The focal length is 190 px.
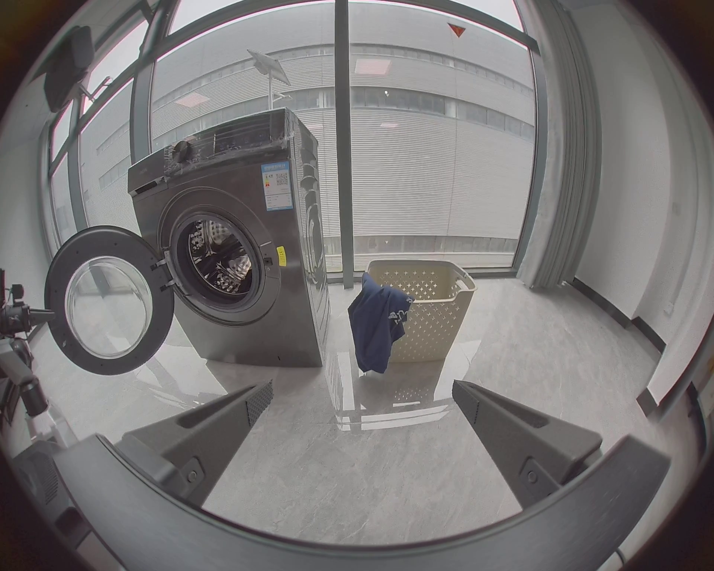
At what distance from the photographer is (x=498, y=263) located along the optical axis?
4.699 feet

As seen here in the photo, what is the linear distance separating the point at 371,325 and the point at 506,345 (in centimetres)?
73.0

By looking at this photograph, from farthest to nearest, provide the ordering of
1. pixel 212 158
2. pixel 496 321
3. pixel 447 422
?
pixel 496 321
pixel 447 422
pixel 212 158

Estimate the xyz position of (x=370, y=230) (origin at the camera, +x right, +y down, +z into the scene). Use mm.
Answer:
(84, -358, 1244)

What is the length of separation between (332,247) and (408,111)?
98.3cm

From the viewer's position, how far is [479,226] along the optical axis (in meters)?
1.268

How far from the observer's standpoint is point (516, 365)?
665 mm

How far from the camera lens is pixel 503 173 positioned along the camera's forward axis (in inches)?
41.96

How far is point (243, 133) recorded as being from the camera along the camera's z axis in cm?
32.3

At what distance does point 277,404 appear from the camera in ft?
1.908

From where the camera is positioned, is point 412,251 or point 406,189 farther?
point 412,251

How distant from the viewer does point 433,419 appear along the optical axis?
529 millimetres

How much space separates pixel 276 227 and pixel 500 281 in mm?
1610

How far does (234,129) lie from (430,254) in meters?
1.324

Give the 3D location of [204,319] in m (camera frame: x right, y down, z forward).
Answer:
(-0.562, 0.126, 0.583)

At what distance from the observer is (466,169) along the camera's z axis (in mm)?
1063

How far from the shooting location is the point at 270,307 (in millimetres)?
565

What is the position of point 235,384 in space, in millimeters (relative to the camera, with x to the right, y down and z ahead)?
(-485, 396, 631)

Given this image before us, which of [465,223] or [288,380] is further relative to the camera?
[465,223]

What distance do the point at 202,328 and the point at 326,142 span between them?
1083mm

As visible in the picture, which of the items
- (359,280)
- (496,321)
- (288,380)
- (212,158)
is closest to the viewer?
(212,158)

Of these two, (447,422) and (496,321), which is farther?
(496,321)

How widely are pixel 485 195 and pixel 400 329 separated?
4.010 ft
